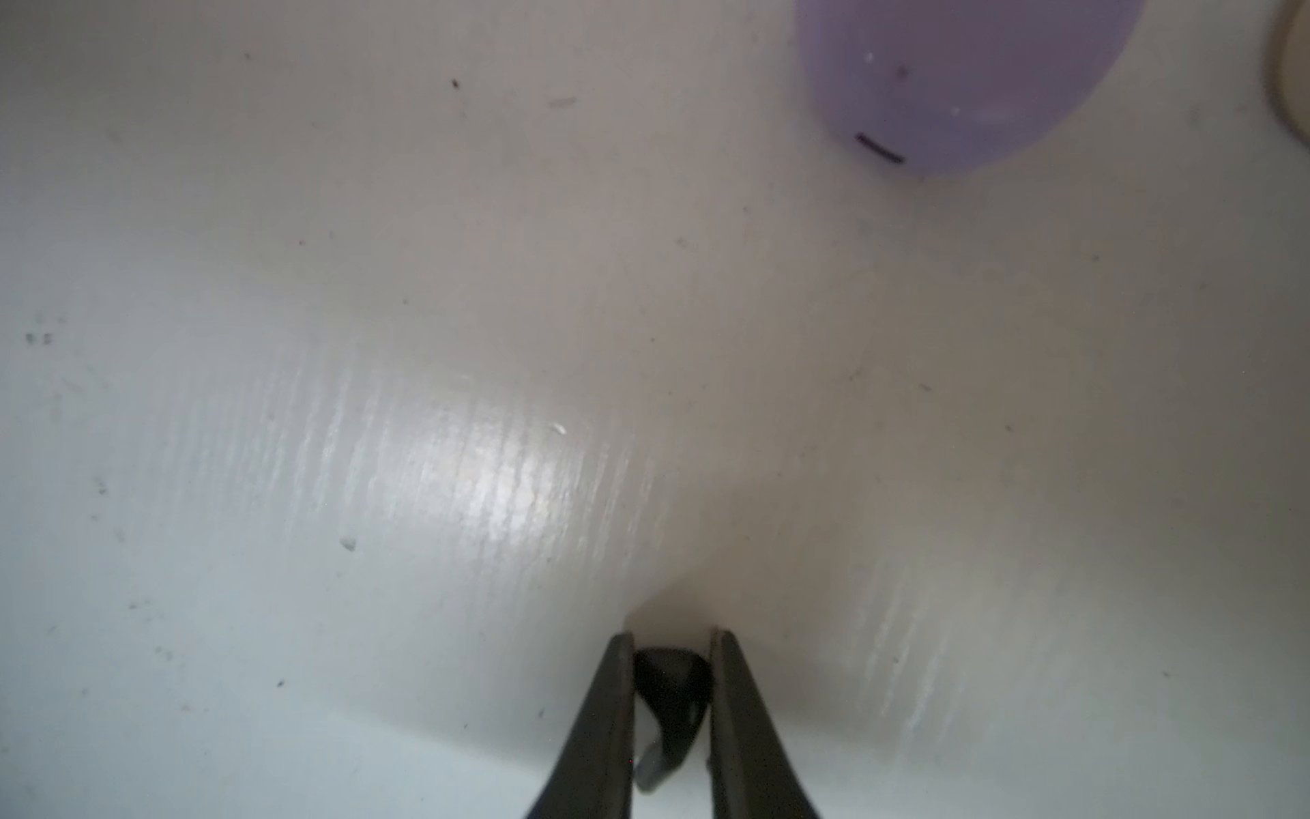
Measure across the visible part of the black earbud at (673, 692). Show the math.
Real span ~ 2.7 cm
Endpoints: (673, 648), (673, 773)
Span in pixels = 773 - 648 = 125 px
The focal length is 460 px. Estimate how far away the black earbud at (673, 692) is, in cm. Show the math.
Distance = focal length * real span / span in pixels = 460 * 2.7 / 125 = 9.9 cm
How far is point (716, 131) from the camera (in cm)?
8.0
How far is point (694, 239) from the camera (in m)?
0.082
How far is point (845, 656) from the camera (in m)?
0.095
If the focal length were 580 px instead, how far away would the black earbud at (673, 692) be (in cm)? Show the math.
Distance = focal length * real span / span in pixels = 580 * 2.7 / 125 = 12.5 cm
